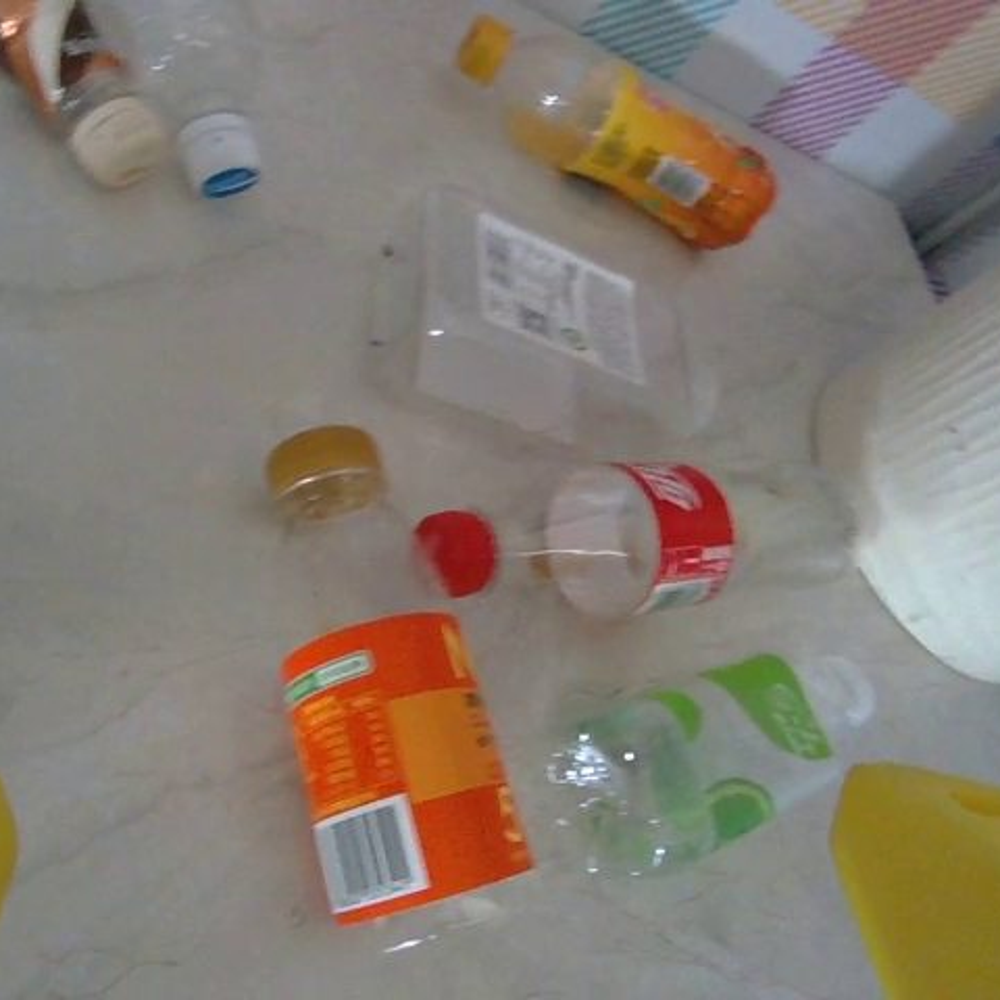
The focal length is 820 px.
Would a straight-line move of 10 inches from the gripper's fingertips be enough to reach the red cap at (455, 551)? yes
Tell me, which is closer to the gripper's fingertips: the gold cap at (323, 469) or the red-label bottle at (640, 542)? gold cap
Which is true of the green-label bottle at (688, 767) compared with the orange juice bottle at (646, 146): it is farther from the camera, or it is closer to the camera? closer
To narrow the gripper's gap from the cream bin at (990, 501), is a move to the left or to the right needed? right
right or left: the orange juice bottle at (646, 146) position relative to gripper in the photo? right
Toward which side of the image, left or right, must the green-label bottle at (688, 767) move to be horizontally centred? left
